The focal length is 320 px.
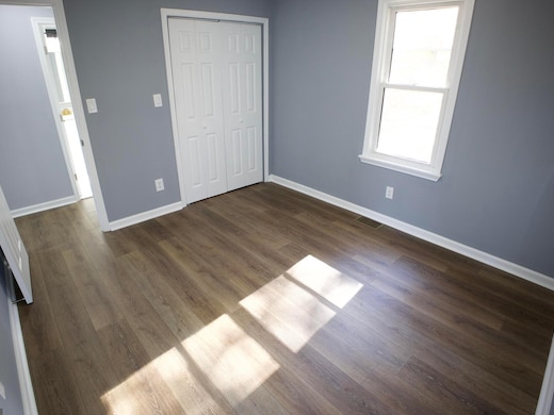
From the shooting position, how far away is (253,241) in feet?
10.5

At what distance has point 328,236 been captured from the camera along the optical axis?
327 centimetres

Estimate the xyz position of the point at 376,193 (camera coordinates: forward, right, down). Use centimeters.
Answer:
(351, 109, -16)

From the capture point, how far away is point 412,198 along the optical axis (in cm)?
322

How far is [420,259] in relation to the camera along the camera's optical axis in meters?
2.92

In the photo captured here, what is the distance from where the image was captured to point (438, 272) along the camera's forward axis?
274cm

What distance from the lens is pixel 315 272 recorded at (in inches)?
107

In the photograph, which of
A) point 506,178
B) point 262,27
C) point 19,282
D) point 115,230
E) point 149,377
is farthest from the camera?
point 262,27

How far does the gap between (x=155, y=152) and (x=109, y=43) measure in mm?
1081

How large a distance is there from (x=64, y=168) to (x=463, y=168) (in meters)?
4.28

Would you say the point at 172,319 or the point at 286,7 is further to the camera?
the point at 286,7

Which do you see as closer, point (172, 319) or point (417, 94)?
point (172, 319)

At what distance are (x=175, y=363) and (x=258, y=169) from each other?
313 cm

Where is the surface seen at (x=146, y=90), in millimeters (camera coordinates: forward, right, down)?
(3198, -1317, -1175)

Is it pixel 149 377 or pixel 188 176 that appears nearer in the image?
pixel 149 377

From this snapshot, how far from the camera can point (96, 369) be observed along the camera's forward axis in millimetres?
1843

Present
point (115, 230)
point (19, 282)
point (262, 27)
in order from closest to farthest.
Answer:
point (19, 282)
point (115, 230)
point (262, 27)

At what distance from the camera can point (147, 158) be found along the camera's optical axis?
3406mm

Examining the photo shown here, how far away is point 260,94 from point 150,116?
1.56 meters

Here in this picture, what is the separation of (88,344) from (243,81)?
3.27 m

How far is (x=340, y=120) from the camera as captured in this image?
3601 millimetres

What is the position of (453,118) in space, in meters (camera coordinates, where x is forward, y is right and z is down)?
(2.76, 1.51, -0.76)

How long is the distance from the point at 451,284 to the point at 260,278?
1554mm
